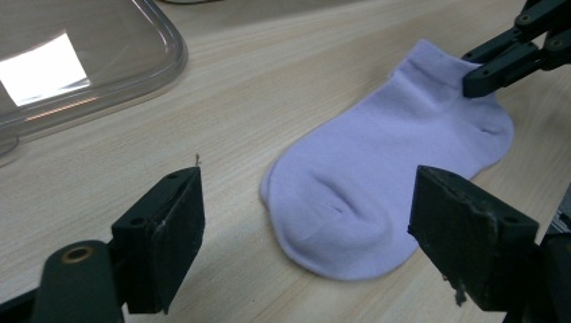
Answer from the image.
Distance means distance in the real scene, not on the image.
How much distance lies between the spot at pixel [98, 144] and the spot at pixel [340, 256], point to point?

About 12.6 cm.

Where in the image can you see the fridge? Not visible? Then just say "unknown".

unknown

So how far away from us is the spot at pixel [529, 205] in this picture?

About 19.6 cm.

